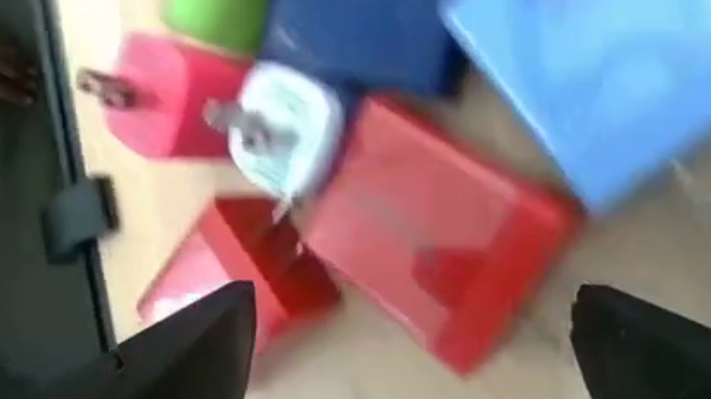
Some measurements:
**sideways offset the red block at (x=431, y=258) vs gripper**
Right by 0.7 cm

**Given the gripper's current pointing direction, how far ahead of the fingertips is the red block at (x=431, y=258)?**
2.3 cm

